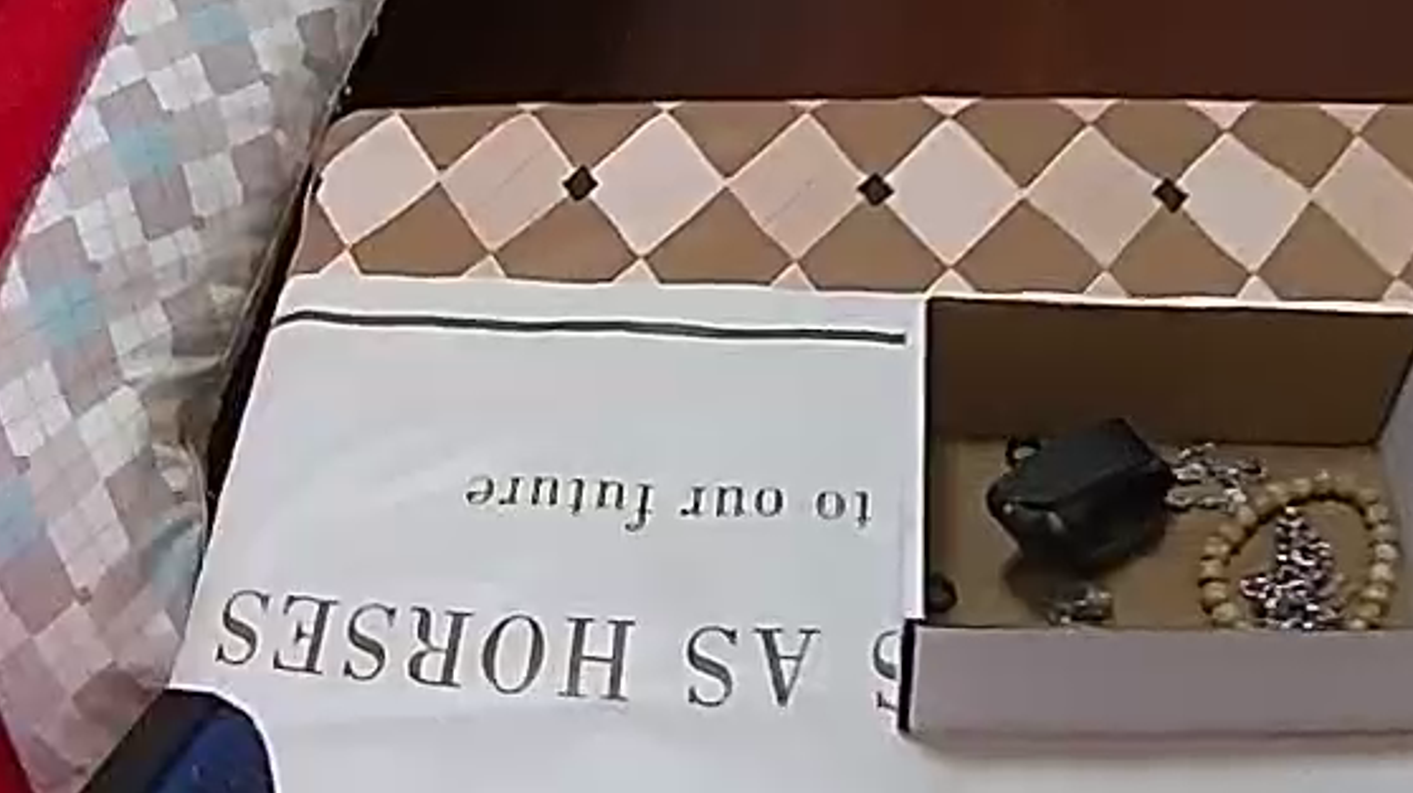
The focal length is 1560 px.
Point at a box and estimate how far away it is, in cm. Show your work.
Position in the image: (1310, 388)
Edge pixels: (1198, 738), (1207, 305)
Apparent size = sqrt((1207 - 1198)^2 + (738 - 305)^2) = 433 px
True size ≈ 14.5 cm
Depth = focal length * true size / apparent size = 1560 * 14.5 / 433 = 52.2 cm
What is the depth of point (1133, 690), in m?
0.456
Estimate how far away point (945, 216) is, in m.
0.634
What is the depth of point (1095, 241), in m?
0.626
